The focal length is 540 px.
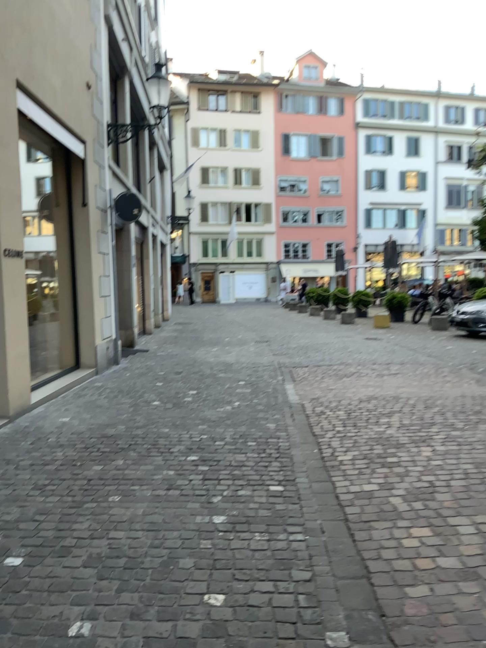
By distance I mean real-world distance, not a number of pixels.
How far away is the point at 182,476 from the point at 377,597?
1.76m

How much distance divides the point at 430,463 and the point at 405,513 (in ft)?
2.93

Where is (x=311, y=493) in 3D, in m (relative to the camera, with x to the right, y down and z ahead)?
(0.44, 1.12, 3.42)

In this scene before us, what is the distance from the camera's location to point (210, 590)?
234cm

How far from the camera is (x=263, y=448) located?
4398 mm

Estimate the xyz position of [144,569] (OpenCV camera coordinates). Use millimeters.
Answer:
(-453, 1172, 2498)

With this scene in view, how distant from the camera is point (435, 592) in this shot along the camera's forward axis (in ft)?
7.48

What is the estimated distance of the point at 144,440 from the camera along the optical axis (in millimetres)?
4512

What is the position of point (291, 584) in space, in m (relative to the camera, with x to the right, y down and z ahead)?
(0.22, 1.19, 2.38)

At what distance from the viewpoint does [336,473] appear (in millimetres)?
3764

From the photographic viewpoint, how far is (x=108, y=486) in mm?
3520

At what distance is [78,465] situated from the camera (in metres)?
3.91

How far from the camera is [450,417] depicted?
4797 millimetres

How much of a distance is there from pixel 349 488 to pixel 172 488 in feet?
3.75

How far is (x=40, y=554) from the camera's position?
2.64 meters
